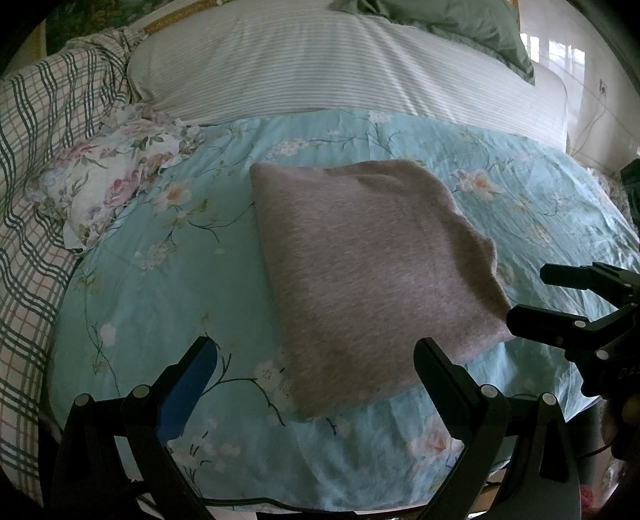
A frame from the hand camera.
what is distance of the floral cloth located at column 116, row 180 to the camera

352mm

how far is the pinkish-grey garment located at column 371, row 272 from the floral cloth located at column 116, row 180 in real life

498mm

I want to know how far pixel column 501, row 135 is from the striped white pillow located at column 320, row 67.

544mm

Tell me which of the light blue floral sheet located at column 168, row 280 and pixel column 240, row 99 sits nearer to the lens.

the light blue floral sheet located at column 168, row 280

